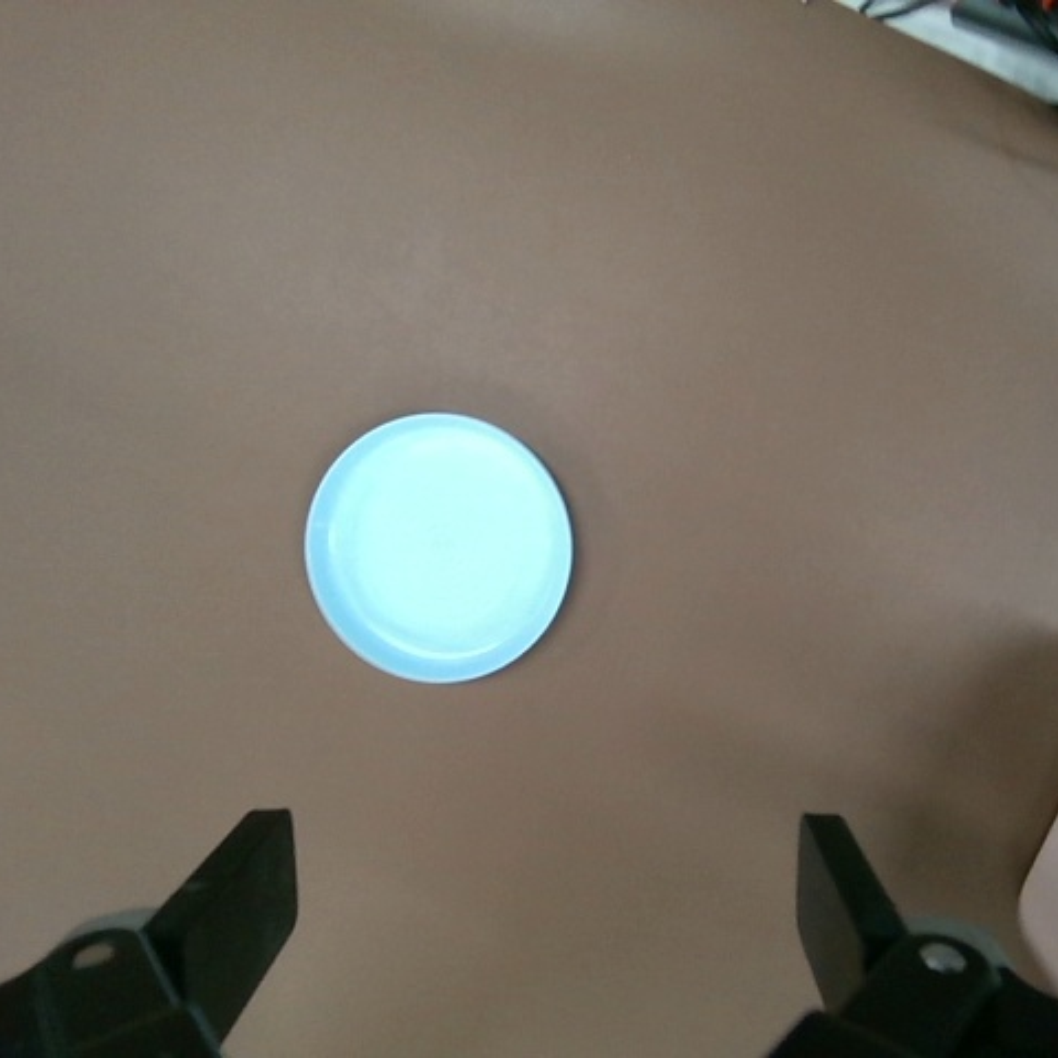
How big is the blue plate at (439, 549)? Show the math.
Actual size ≈ 18.6 cm
Edge pixels: (439, 413), (439, 682)
Apparent size = 682 − 413 = 269 px
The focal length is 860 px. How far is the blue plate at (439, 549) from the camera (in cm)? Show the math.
Distance from the camera = focal length × actual size / apparent size = 860 × 18.6 / 269 = 59.5 cm
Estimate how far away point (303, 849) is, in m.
0.63
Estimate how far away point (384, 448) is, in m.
0.59
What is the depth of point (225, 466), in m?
0.61
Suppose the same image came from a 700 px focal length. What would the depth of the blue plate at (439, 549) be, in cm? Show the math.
Distance from the camera = focal length × actual size / apparent size = 700 × 18.6 / 269 = 48.4 cm
